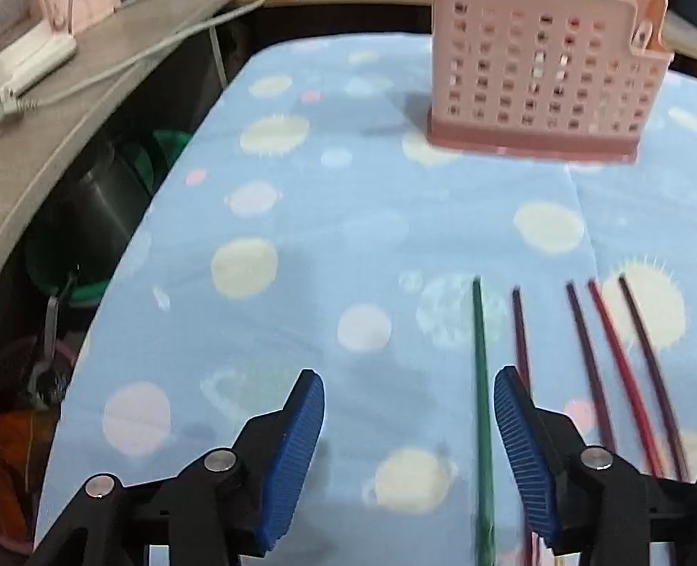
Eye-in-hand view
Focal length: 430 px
Checking the point at (474, 526) against the point at (520, 412), the one with less depth is the point at (520, 412).
The straight-line distance between the point at (181, 91) and the point at (520, 412) is 68.0 centimetres.
The point at (475, 539) sits 16.6 centimetres from the camera.
Measured from the camera, the closer of the point at (158, 460) and the point at (181, 91) is the point at (158, 460).
Measured from the camera, the farther of the point at (196, 98) and the point at (455, 477) is the point at (196, 98).
Measured point to point, the point at (196, 98) and the point at (475, 539) are 68.5 centimetres apart.
